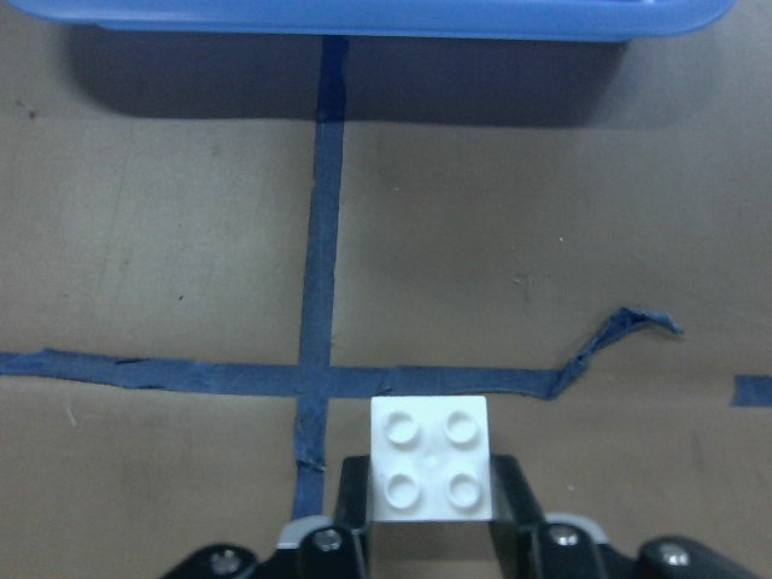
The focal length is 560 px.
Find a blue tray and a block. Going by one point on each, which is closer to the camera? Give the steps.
Blue tray: at (550, 18), depth ≈ 18.2 cm
Block: at (430, 455), depth ≈ 15.0 cm
Compare the depths: 15.0 < 18.2
Answer: block
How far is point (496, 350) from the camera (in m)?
0.183
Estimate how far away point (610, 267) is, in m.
0.192
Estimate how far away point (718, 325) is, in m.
0.187
